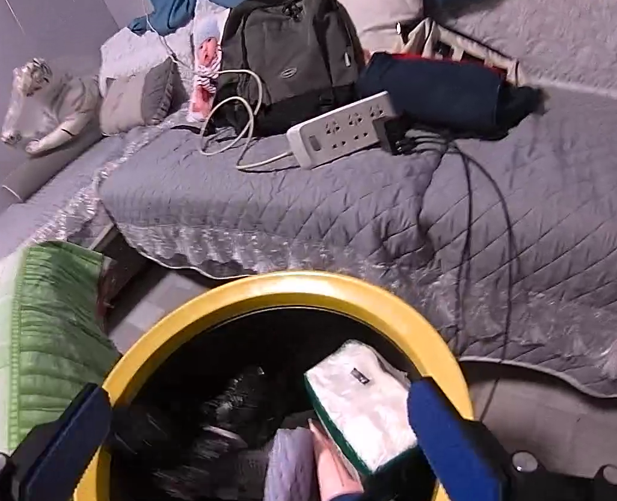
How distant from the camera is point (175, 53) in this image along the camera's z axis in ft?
4.288

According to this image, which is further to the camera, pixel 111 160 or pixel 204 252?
pixel 111 160

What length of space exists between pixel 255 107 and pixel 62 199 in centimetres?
78.9

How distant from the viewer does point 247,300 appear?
11.26 inches

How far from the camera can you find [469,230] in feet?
1.561

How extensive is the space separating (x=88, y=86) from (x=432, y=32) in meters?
1.720

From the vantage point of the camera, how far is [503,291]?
485 millimetres

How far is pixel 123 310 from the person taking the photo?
1.209 metres

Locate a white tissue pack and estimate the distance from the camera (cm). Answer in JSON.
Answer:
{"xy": [362, 413], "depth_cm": 20.4}

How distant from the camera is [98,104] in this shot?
162.2 cm

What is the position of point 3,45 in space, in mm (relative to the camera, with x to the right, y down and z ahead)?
(-1590, -1199, 1267)

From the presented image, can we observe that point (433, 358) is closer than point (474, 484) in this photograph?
No

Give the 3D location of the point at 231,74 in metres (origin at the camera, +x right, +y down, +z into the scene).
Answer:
(-0.191, -0.475, 0.898)

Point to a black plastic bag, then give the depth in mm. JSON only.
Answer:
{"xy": [210, 424], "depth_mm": 275}

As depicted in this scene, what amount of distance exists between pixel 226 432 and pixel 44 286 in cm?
37.8

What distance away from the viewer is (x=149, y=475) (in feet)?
0.757

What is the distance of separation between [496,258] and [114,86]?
1801mm

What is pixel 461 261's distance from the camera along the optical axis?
502 millimetres

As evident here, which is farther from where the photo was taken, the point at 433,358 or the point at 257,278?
the point at 257,278

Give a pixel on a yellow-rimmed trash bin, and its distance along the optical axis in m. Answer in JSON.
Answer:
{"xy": [161, 346], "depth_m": 0.276}
